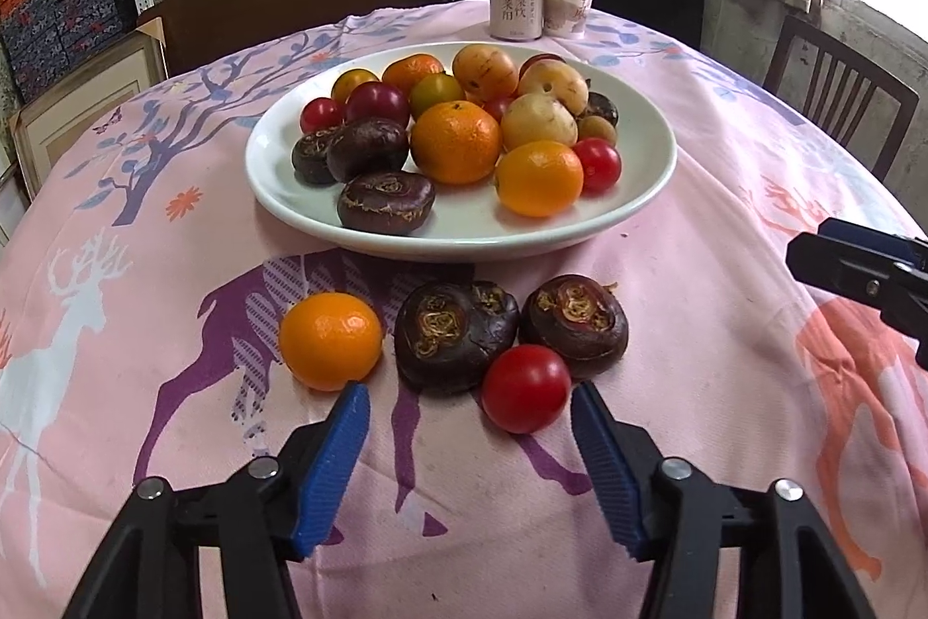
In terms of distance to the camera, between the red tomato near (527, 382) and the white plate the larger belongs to the white plate.
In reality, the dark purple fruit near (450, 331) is 4.2 centimetres wide.
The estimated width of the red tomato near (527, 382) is 2.9 centimetres.
